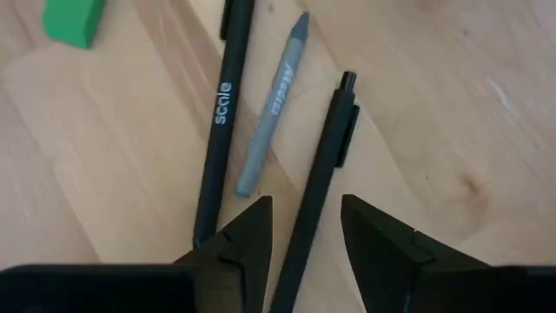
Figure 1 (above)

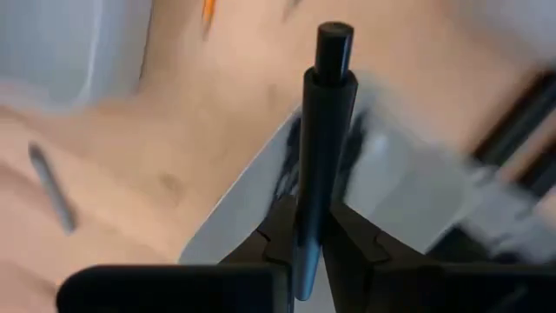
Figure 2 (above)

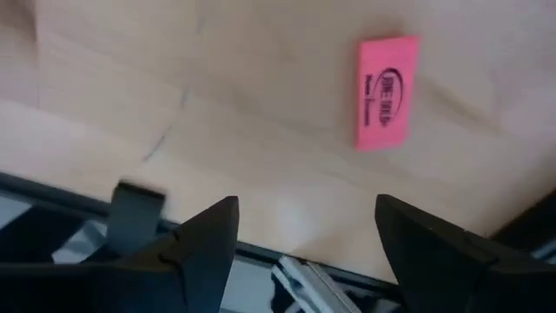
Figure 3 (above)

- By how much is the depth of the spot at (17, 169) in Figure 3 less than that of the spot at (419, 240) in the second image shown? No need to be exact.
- 14 cm
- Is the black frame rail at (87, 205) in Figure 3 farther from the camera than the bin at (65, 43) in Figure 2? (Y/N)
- N
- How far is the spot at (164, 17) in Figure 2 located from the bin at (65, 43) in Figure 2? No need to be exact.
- 9 cm
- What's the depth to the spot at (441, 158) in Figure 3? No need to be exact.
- 14 cm
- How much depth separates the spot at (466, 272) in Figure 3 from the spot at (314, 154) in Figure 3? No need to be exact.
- 8 cm
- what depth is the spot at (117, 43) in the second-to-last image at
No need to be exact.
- 19 cm
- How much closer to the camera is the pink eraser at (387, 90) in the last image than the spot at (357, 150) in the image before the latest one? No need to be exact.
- 14 cm
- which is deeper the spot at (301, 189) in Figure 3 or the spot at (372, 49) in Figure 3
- The spot at (301, 189) in Figure 3
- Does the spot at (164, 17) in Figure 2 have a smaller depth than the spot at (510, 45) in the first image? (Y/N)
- N
